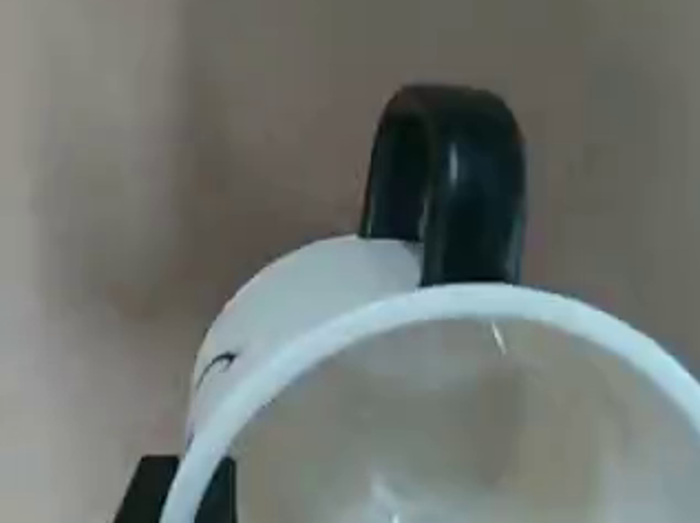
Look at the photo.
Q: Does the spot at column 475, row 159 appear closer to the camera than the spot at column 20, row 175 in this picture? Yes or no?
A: Yes.
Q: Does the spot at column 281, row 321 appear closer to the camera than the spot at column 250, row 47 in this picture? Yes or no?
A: Yes.
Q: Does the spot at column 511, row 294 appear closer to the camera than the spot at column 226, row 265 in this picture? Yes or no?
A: Yes.
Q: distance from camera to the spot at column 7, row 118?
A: Approximately 0.217 m.
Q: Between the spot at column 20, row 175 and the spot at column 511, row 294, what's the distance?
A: Approximately 0.148 m.
